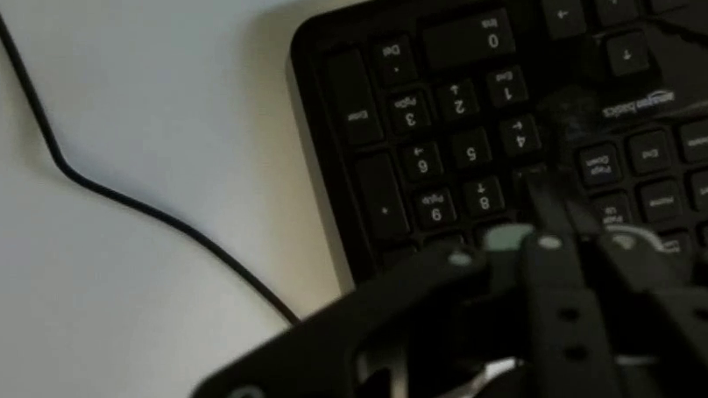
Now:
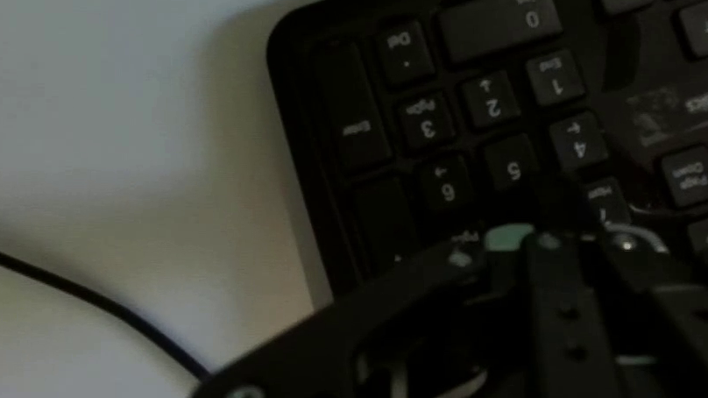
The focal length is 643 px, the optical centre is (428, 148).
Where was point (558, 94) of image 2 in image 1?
[508, 99]
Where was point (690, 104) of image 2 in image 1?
[606, 111]
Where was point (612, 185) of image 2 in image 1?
[541, 168]
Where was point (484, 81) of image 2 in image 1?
[454, 86]
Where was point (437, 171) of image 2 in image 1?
[416, 150]
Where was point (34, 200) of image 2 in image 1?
[119, 147]
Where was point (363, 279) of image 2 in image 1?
[359, 223]
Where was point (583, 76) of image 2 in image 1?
[528, 86]
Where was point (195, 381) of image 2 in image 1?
[241, 278]
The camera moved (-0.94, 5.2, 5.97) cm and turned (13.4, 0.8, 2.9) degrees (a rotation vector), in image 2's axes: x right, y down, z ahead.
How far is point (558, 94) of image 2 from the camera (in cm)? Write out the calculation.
Same point in image 1: (508, 99)
Lens distortion: small
With the camera's turn undone = (508, 99) rotated by (-13.4, -0.8, -2.9) degrees = (501, 246)
Parallax in y = 246 - 94 = 152 px
Pixels from centre = 246 - 148 = 98 px
Depth = (focal length * move down - pixels from centre * move ahead) / parallax = (643 * 5.2 - 98 * 5.97) / 152 = (3343.6 - 585.06) / 152 = 2758.54 / 152 = 18.1 cm
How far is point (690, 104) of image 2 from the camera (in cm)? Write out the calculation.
Same point in image 1: (606, 111)
Lens distortion: small
With the camera's turn undone = (606, 111) rotated by (-13.4, -0.8, -2.9) degrees = (600, 253)
Parallax in y = 253 - 104 = 149 px
Pixels from centre = 253 - 148 = 105 px
Depth = (focal length * move down - pixels from centre * move ahead) / parallax = (643 * 5.2 - 105 * 5.97) / 149 = (3343.6 - 626.85) / 149 = 2716.75 / 149 = 18.2 cm
